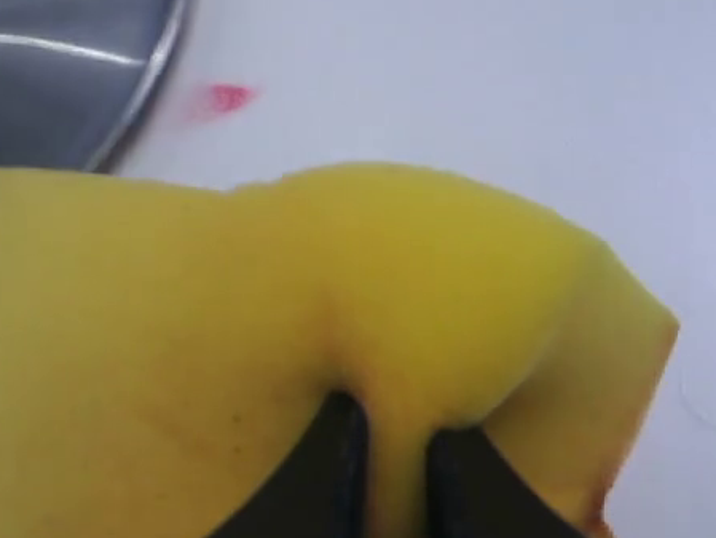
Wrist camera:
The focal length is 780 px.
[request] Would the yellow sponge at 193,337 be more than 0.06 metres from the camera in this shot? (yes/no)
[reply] Yes.
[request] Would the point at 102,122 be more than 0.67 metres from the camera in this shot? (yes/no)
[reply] No.
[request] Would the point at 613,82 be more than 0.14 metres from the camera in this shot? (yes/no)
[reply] Yes.
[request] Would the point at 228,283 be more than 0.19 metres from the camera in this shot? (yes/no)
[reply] No.
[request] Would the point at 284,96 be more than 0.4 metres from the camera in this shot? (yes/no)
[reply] No.
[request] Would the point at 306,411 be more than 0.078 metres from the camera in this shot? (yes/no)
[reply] Yes.
